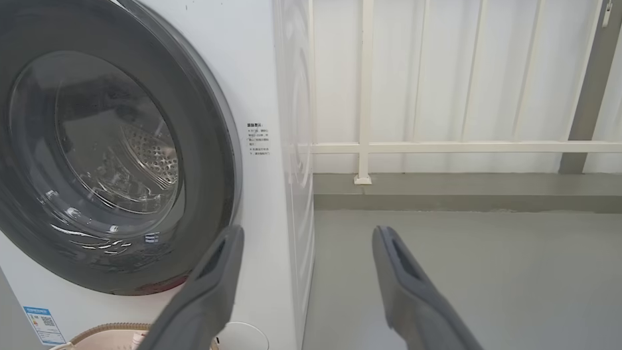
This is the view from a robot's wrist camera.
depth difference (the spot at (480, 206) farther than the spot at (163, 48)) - 77.3 cm
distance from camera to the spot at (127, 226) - 52.5 cm
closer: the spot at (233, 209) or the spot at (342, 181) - the spot at (233, 209)
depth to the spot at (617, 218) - 105.2 cm
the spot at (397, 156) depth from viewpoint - 127.0 cm
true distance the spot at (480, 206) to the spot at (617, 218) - 41.7 cm
